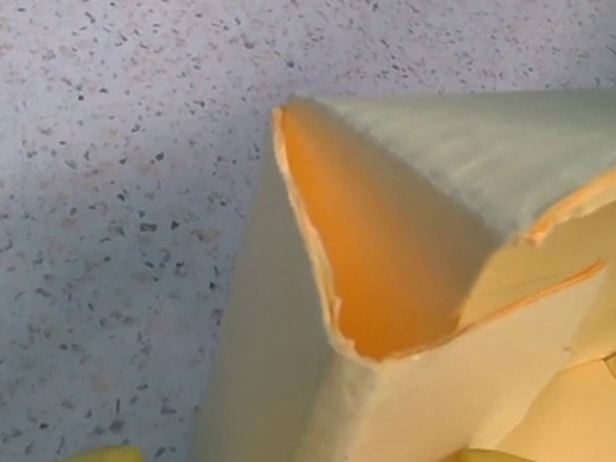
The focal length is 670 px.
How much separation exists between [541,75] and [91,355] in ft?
0.851

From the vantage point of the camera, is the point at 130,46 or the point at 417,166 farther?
the point at 130,46

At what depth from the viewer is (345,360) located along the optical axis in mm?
67

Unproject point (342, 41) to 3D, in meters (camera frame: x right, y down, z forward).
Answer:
(0.014, -0.080, 0.282)

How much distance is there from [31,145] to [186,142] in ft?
0.156

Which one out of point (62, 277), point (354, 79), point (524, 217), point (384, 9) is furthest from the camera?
point (384, 9)

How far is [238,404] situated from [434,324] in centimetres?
3.9

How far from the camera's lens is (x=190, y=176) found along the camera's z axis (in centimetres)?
20.5

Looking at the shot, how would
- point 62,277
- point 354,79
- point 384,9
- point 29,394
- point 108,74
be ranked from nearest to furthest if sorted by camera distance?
point 29,394 < point 62,277 < point 108,74 < point 354,79 < point 384,9

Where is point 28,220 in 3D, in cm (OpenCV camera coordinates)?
(-7.5, -0.3, 17.5)

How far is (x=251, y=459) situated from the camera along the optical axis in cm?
8.9

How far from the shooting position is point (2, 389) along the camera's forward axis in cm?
14.7

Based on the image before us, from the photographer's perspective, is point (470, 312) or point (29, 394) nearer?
point (470, 312)

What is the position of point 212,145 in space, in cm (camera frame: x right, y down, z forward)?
(-3.1, -2.8, 21.7)

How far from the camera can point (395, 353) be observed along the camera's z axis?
69mm

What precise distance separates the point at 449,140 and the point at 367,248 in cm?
1.5

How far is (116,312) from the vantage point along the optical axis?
0.552 feet

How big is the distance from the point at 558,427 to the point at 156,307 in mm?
119

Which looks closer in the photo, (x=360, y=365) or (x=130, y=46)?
(x=360, y=365)

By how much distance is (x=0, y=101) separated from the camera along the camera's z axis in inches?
7.72

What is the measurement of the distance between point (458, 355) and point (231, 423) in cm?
4.1

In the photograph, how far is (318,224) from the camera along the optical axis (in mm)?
78

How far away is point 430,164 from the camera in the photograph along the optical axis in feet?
0.229
